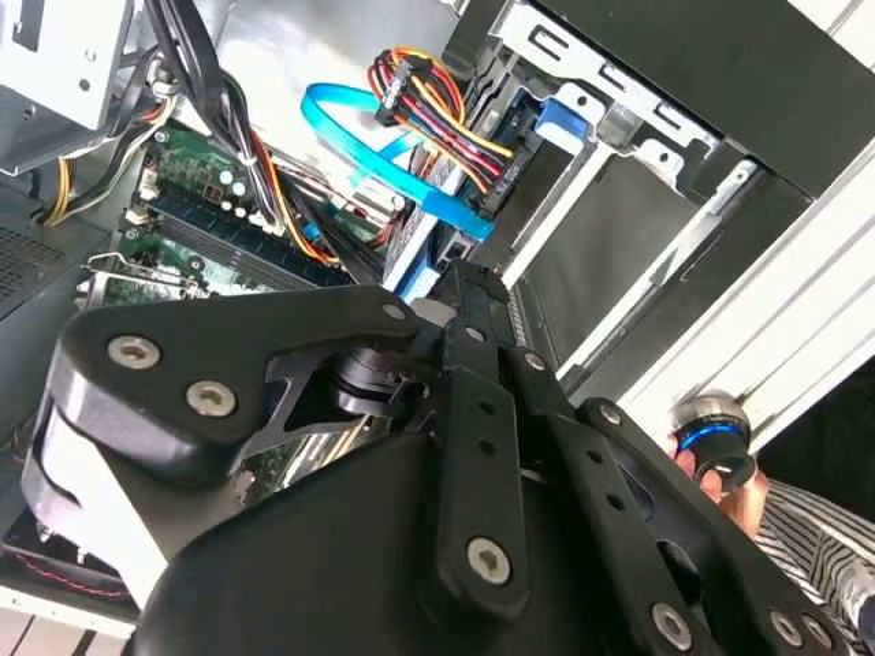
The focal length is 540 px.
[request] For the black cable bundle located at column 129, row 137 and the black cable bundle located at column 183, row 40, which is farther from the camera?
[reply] I think the black cable bundle located at column 129, row 137.
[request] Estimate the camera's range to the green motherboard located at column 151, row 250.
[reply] Maybe 36.1 centimeters.
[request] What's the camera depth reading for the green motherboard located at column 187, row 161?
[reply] Around 33.0 centimeters.
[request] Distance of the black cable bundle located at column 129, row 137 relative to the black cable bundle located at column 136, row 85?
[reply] About 8.6 centimeters, straight-line.
